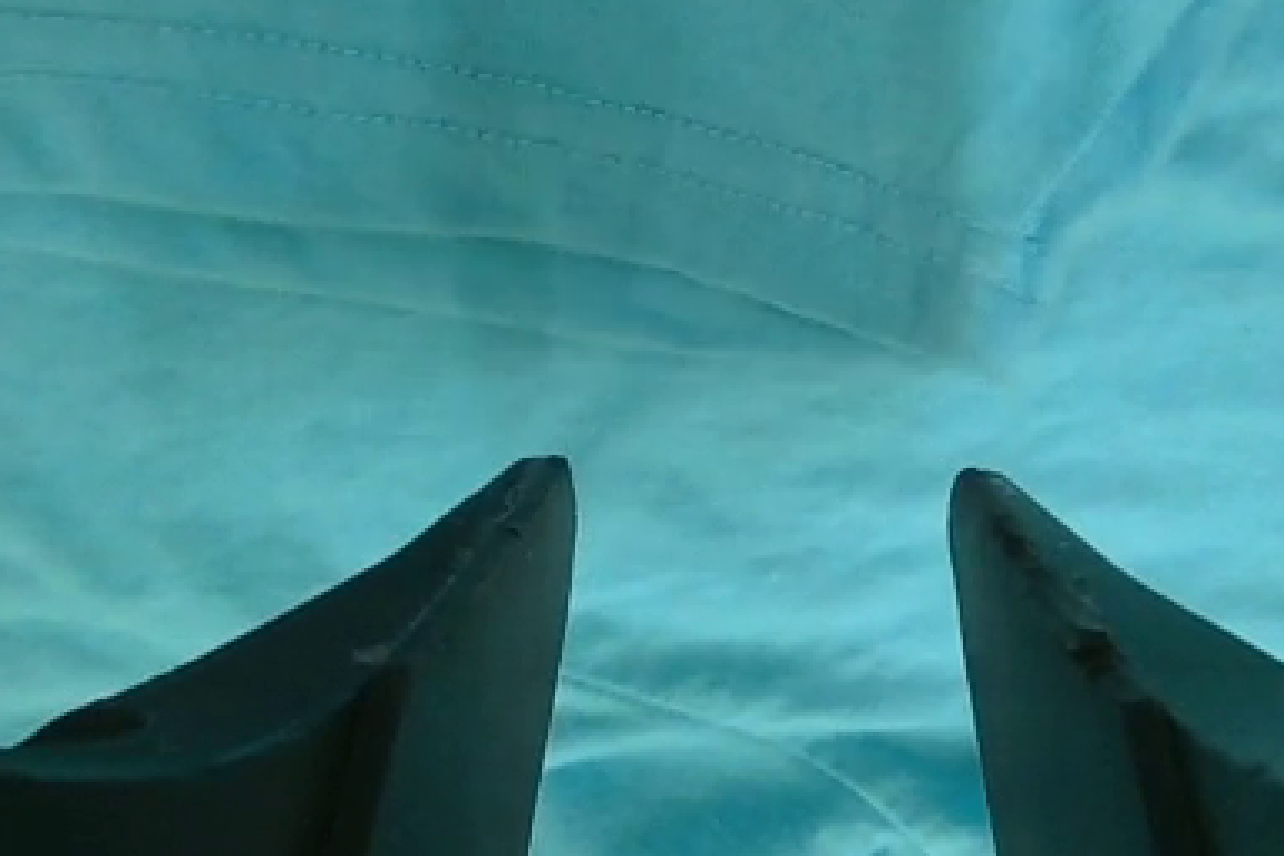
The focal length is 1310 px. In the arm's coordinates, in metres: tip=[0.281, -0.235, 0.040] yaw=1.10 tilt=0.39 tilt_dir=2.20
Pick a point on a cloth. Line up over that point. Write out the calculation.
Cloth: at (1178, 28)
Spot straight below the gripper: (725, 382)
Error right in the picture ≈ 0.055 m
Error up in the picture ≈ 0.047 m
Picture right, in the arm's axes = (cos(yaw), sin(yaw)) = (cos(1.10), sin(1.10)) = (0.454, 0.891)
Picture up, in the arm's axes = (-sin(yaw), cos(yaw)) = (-0.891, 0.454)
Move = error right · picture right + error up · picture up = 0.055 · (0.454, 0.891) + 0.047 · (-0.891, 0.454) = (-0.017, 0.070) m
Goal = tip + move = (0.281, -0.235) + (-0.017, 0.070) = (0.264, -0.165) m
Length of the move = √((-0.017)² + 0.070²) = 0.072 m
Lined up already (within 0.02 m)? 0.072 ≥ 0.02, so no
